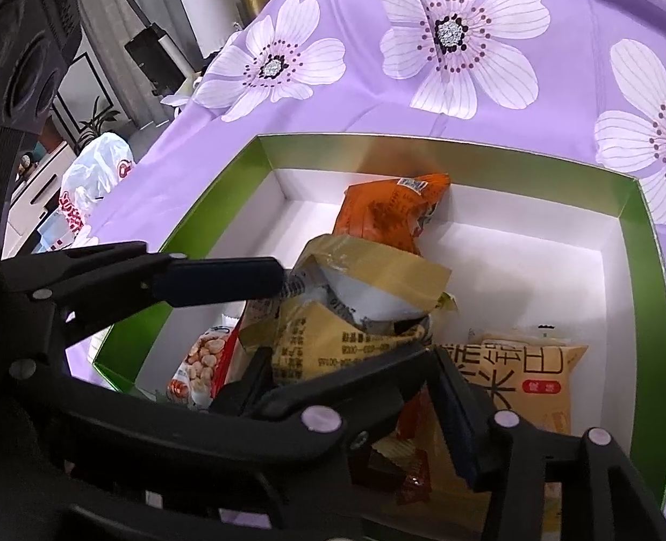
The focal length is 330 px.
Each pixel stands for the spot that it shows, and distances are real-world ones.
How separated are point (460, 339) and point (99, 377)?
27.9 centimetres

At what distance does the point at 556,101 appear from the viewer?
0.26 meters

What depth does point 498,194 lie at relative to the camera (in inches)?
7.41

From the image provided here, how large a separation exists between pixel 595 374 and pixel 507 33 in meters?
0.34

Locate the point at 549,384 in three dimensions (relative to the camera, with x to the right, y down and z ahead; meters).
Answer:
(0.085, 0.046, 0.105)

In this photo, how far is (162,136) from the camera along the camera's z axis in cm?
43.1

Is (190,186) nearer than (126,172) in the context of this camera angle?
Yes

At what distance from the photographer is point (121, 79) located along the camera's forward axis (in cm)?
154.1

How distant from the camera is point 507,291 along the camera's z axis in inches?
7.27

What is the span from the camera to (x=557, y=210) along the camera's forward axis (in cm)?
17.4

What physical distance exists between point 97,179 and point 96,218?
1.181 ft

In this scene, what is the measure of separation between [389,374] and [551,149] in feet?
1.03

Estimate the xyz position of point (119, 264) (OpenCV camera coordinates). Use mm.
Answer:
(-77, -2, 100)

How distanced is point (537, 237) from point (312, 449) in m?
0.21

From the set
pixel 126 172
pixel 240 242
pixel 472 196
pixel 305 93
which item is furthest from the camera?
pixel 126 172

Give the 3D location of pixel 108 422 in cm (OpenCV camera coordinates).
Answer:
(-4.0, 2.6, 4.3)

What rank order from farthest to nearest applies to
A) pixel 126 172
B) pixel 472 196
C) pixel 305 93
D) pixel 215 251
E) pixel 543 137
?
pixel 126 172 → pixel 305 93 → pixel 543 137 → pixel 215 251 → pixel 472 196

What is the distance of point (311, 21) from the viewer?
0.39m

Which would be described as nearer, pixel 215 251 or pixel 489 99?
pixel 215 251

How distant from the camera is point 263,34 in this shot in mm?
446

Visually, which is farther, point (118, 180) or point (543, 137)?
point (118, 180)

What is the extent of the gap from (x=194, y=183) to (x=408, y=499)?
35.0 cm

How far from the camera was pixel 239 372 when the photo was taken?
13.9cm
